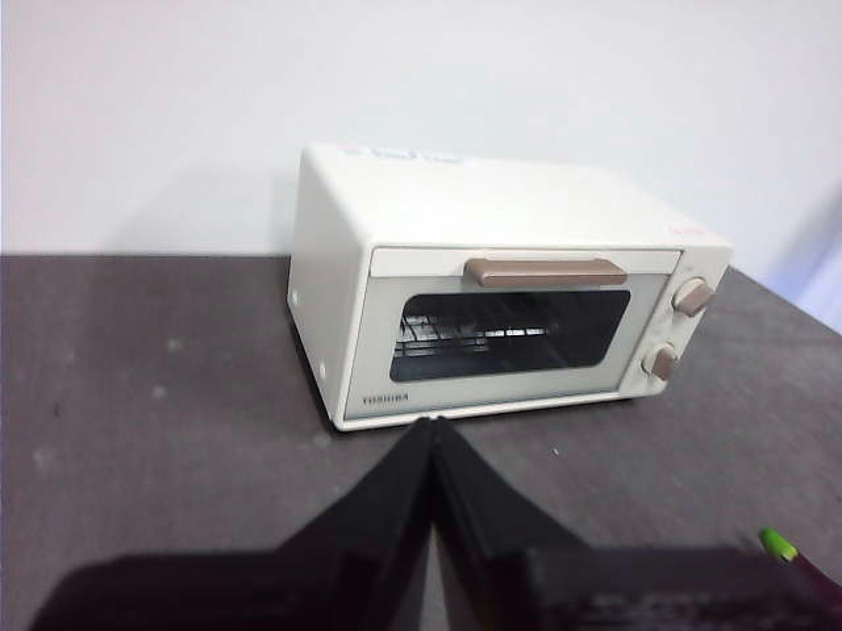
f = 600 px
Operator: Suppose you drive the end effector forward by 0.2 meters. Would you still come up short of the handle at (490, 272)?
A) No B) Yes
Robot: B)
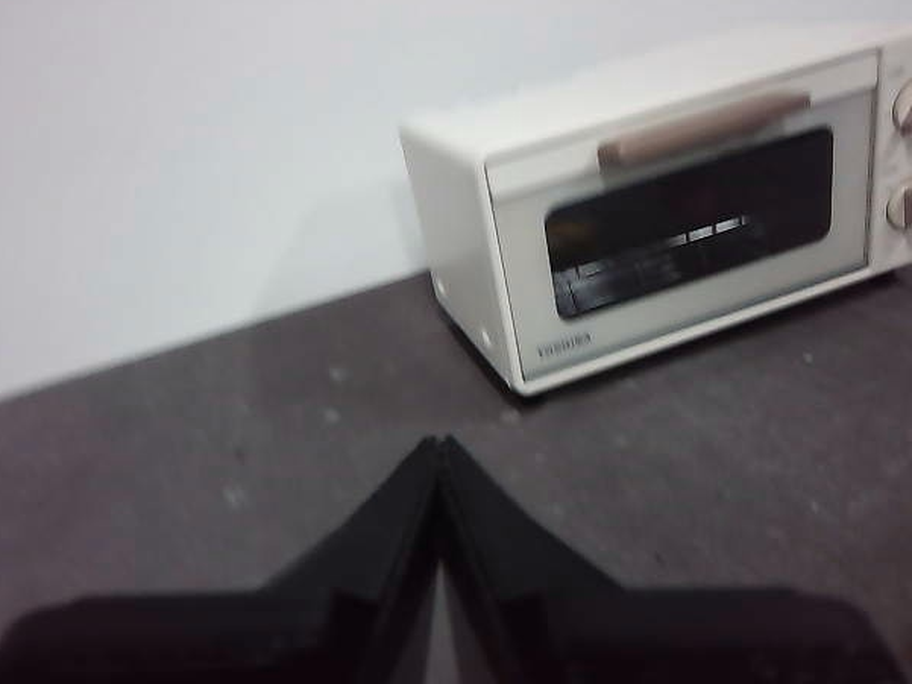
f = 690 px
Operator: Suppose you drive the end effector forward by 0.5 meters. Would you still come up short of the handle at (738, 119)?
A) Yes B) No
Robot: B)
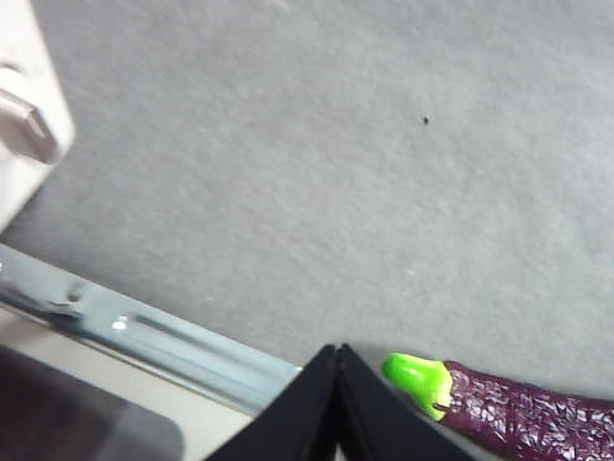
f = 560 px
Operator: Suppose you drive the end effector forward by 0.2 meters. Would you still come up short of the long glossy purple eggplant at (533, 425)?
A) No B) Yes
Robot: A)
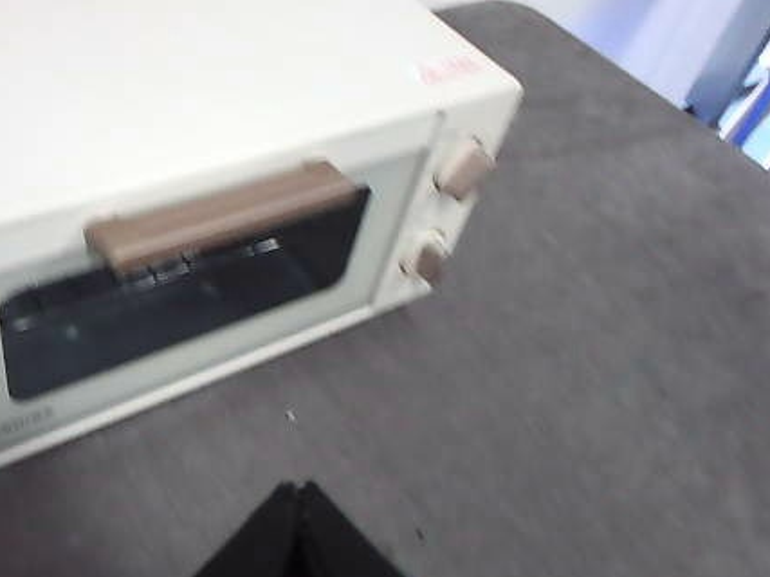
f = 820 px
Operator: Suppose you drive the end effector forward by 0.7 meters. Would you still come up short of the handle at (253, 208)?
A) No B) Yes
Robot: A)
